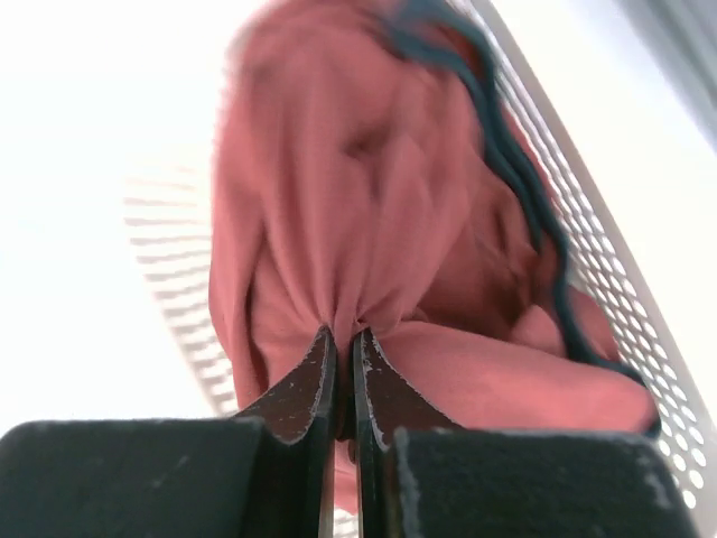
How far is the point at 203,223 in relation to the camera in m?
0.340

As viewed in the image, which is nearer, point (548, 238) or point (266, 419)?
point (266, 419)

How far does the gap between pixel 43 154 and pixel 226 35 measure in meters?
0.189

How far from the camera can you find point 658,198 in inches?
9.90

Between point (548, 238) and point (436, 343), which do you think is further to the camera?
point (548, 238)

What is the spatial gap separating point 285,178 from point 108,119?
276 millimetres

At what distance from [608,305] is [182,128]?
0.318 m

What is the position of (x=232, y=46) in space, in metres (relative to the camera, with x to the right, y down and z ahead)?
(-0.092, -0.164, 0.316)

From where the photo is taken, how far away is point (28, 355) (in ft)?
1.303

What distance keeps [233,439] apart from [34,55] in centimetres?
44.7

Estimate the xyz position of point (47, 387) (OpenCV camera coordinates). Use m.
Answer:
(-0.285, 0.105, 0.398)

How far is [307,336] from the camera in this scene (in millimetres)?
145

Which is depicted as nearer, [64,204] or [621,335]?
[621,335]

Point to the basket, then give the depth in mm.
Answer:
[627,303], 246 mm

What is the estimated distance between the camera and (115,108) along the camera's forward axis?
343 mm

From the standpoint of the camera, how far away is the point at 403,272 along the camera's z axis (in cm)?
14.9

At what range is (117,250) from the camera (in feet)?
1.183

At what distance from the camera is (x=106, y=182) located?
35.4 centimetres
